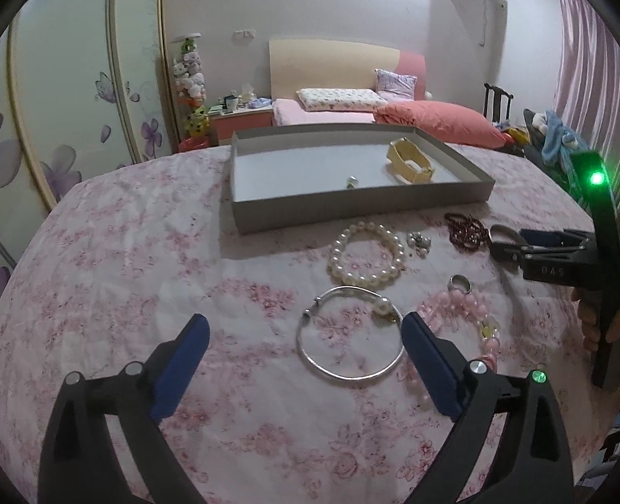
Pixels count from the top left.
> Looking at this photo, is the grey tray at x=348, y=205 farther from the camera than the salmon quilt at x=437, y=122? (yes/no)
no
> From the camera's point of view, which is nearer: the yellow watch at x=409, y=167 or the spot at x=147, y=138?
the yellow watch at x=409, y=167
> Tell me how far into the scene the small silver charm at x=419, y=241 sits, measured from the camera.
21.2cm
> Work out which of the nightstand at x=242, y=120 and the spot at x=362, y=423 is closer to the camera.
the spot at x=362, y=423
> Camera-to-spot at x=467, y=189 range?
24.7cm
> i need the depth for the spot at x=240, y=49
146.3cm
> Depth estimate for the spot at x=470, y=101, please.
203.7cm
